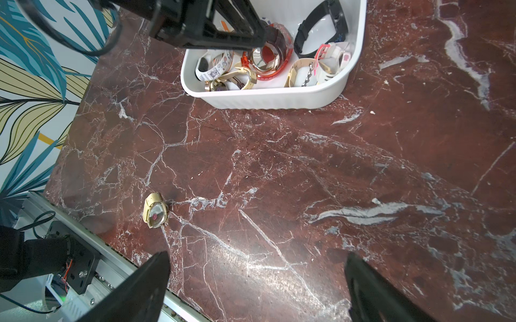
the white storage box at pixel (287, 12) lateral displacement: 0.051 meters to the right.
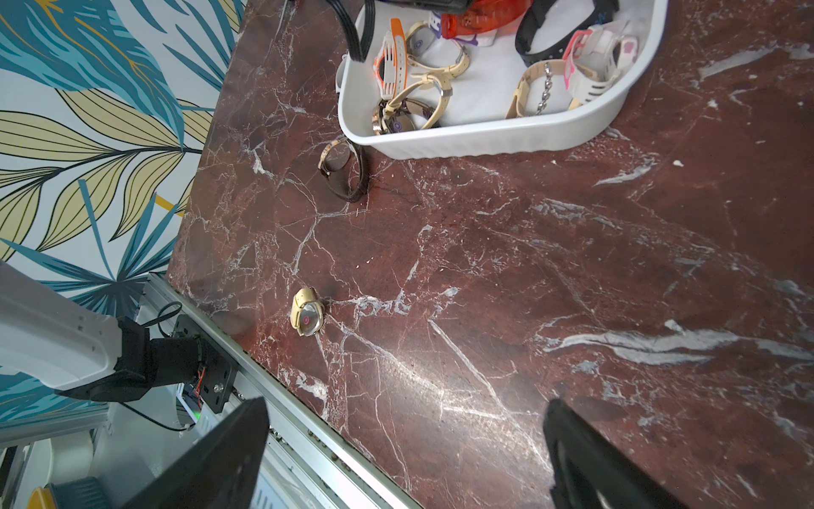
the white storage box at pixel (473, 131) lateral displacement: 0.050 meters to the right.
